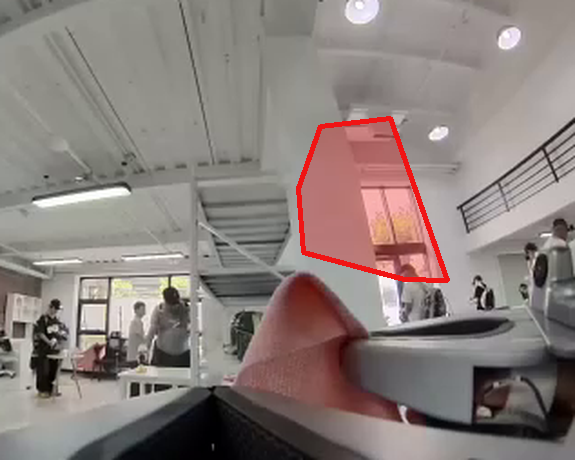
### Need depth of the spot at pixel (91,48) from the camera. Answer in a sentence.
The depth of the spot at pixel (91,48) is 1.30 metres.

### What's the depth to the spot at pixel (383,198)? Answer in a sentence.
From where the picture was taken, the spot at pixel (383,198) is about 6.43 metres away.

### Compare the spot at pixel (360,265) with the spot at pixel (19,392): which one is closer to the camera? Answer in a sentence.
Looking at the spot at pixel (360,265) and the spot at pixel (19,392), the camera sits closer to the spot at pixel (360,265).

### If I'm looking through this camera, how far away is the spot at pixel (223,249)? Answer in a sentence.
The estimated depth of the spot at pixel (223,249) from the camera is 2.25 metres.

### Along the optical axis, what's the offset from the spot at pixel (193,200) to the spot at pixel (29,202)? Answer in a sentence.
Relative to the camera, the spot at pixel (29,202) is deeper than the spot at pixel (193,200) by 1.17 metres.

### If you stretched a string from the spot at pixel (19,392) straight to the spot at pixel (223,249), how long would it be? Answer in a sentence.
distance from the spot at pixel (19,392) to the spot at pixel (223,249) is roughly 4.15 metres

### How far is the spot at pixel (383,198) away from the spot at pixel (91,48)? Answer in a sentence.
Between the spot at pixel (383,198) and the spot at pixel (91,48), the distance is 6.17 metres.

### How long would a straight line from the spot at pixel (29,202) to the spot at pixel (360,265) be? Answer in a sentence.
Measured in 3D, the distance from the spot at pixel (29,202) to the spot at pixel (360,265) is 3.66 metres.

